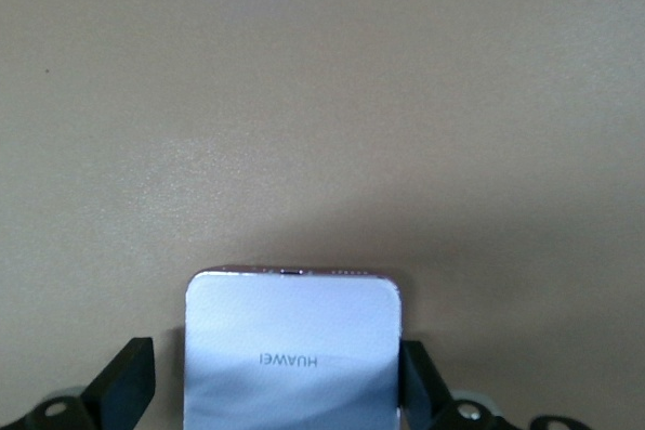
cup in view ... nope
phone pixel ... <292, 366>
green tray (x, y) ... not found
